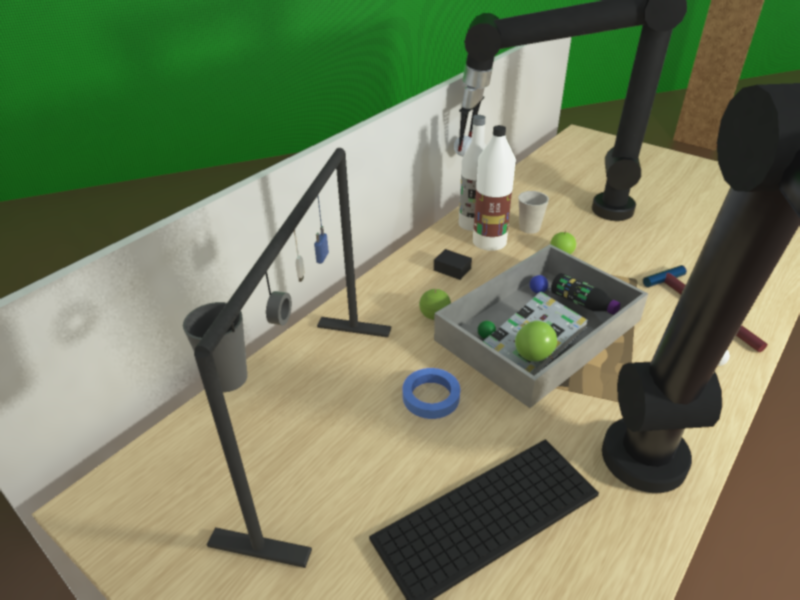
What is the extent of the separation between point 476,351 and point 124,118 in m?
2.554

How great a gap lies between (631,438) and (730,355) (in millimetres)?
408

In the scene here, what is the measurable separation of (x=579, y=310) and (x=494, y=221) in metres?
0.312

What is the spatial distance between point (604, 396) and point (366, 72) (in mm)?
2616

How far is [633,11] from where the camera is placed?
54.78 inches

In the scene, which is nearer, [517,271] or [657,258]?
[517,271]

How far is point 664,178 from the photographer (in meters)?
1.884

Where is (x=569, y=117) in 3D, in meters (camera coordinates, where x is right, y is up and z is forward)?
(1.034, 1.114, 3.785)

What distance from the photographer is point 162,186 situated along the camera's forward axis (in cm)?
316.4

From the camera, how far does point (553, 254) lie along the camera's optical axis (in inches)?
57.77

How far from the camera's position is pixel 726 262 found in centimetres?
73.7

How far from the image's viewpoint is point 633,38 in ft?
12.384

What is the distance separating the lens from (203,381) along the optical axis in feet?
2.351

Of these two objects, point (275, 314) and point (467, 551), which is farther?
point (467, 551)

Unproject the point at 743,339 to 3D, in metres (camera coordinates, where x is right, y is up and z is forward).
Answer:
(0.719, -0.083, 1.298)

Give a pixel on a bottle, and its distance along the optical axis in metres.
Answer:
(583, 294), 1.344 metres

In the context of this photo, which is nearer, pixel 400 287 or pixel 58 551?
pixel 58 551

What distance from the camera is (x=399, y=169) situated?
1569mm
